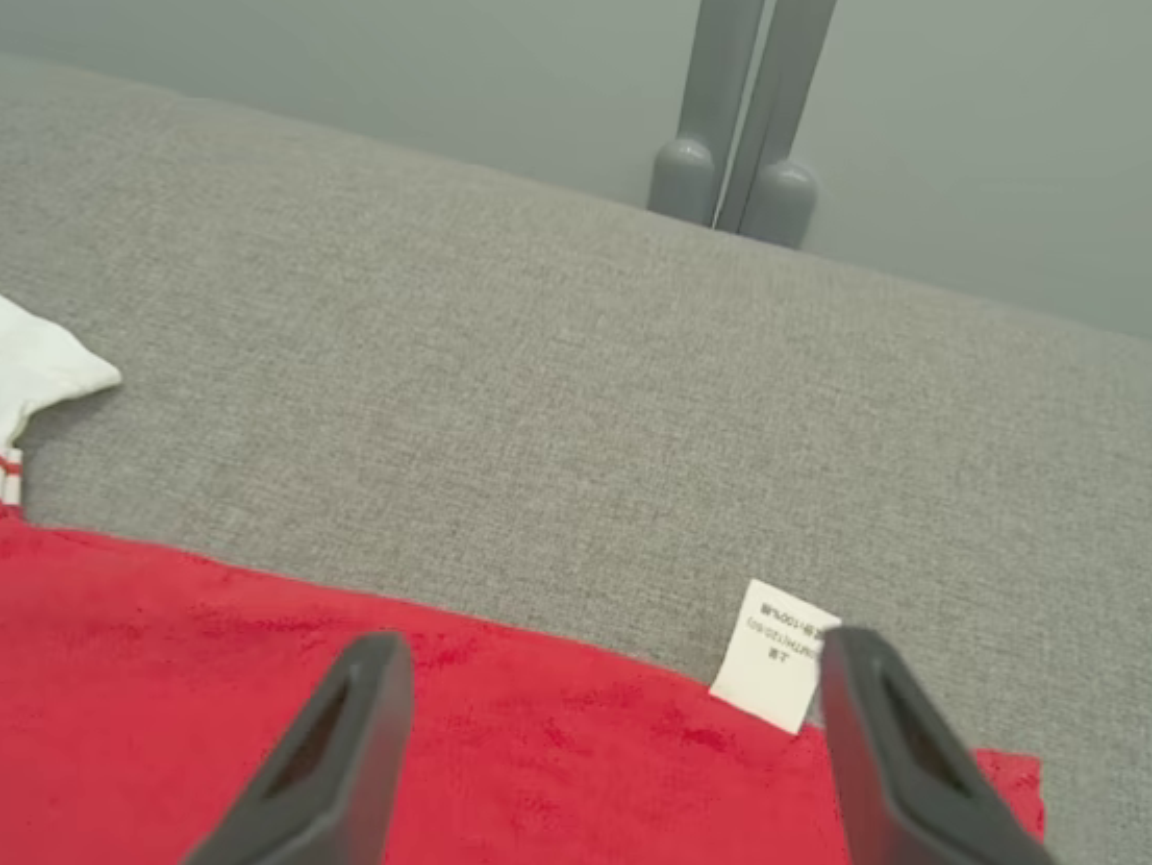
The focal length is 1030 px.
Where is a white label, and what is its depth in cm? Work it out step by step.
Location: (775, 653)
Opposite edges: (754, 714), (798, 599)
Apparent size = sqrt((798 - 754)**2 + (714 - 599)**2) = 123 px
Actual size ~ 3.1 cm
Depth = focal length * actual size / apparent size = 1030 * 3.1 / 123 = 26.0 cm
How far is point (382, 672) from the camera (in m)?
0.099
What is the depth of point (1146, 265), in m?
0.643
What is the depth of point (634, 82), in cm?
63.9
